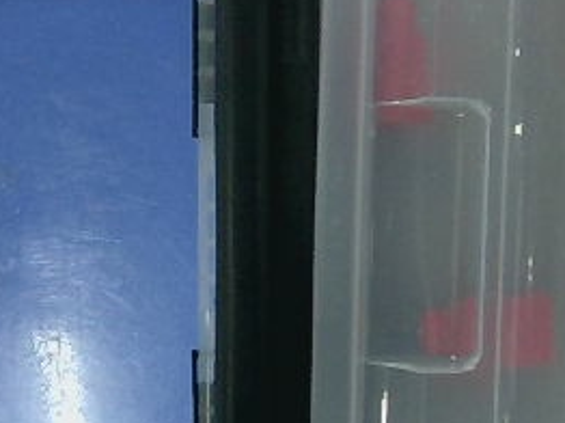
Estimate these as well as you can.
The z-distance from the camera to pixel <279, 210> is three hundred twelve millimetres.
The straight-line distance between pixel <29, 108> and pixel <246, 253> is two hundred twelve millimetres.
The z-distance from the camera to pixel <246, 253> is three hundred eight millimetres.
